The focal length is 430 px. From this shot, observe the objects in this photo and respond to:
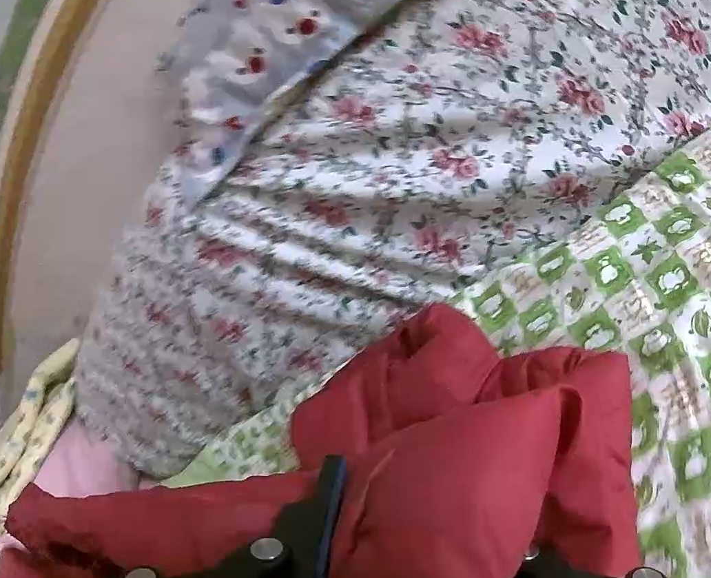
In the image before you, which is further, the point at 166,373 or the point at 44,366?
the point at 44,366

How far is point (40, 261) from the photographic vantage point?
0.862 metres

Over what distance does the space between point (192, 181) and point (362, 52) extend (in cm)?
23.2

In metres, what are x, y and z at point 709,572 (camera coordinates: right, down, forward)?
(0.187, 0.140, 0.124)

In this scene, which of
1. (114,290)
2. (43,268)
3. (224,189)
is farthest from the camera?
(43,268)

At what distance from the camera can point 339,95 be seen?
40.4cm

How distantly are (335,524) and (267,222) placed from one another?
392mm

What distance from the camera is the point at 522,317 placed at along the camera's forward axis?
375mm

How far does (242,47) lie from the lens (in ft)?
1.234

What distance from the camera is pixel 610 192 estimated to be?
35.5 cm

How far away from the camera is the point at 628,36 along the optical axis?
0.967ft

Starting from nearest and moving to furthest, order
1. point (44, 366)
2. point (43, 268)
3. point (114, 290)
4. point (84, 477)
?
point (114, 290), point (84, 477), point (44, 366), point (43, 268)

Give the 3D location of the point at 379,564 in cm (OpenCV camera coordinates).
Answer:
(0.4, 5.2, 6.8)

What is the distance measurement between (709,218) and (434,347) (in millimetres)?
273

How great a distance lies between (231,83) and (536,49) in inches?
11.87

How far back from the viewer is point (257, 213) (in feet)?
1.468

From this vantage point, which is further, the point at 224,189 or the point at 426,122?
the point at 224,189

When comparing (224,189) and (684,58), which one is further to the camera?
(224,189)

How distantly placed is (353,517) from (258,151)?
1.382 feet

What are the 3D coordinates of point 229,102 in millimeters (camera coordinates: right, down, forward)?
(-135, -201, 408)

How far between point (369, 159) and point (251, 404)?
15.47 inches

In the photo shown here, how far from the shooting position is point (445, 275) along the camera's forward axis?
0.445 meters

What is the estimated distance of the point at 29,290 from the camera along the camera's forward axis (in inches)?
36.53
